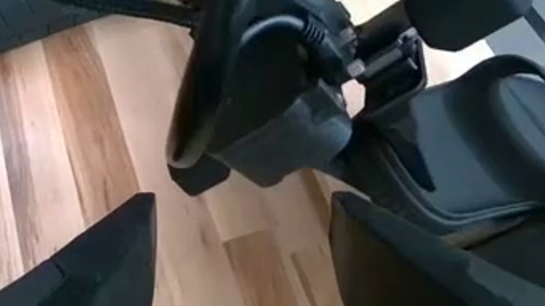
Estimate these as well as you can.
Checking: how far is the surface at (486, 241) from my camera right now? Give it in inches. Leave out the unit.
13
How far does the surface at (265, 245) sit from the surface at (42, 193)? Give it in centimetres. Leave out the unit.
16
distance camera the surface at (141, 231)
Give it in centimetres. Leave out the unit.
9
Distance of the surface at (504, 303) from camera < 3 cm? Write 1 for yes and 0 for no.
0
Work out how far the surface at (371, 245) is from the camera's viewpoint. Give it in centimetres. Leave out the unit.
9
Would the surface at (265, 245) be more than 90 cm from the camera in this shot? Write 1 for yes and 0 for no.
0
